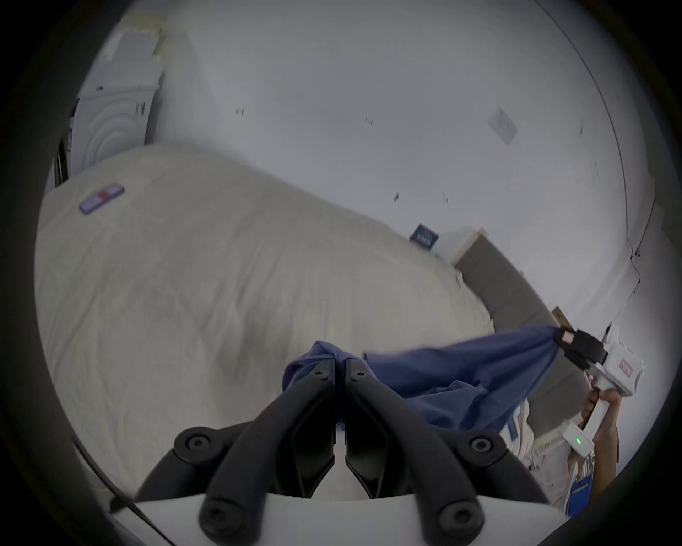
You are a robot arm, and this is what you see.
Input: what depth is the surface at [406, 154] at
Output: Roughly 912 mm.
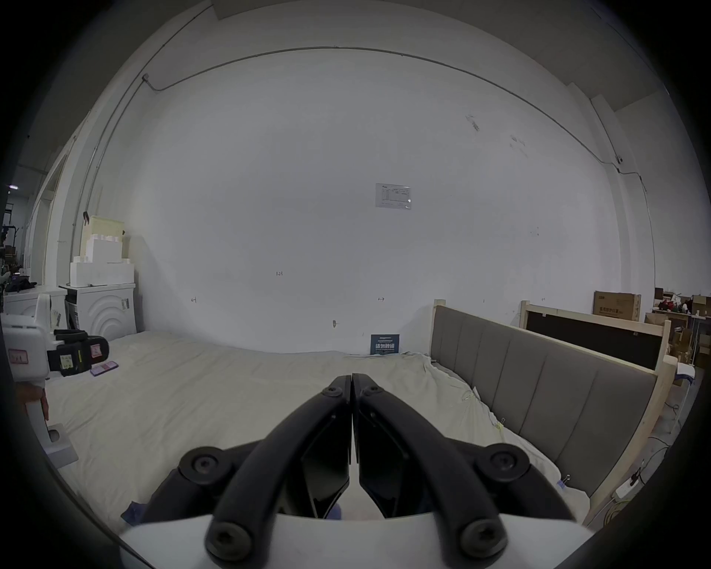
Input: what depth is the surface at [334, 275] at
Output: Roughly 1224 mm.
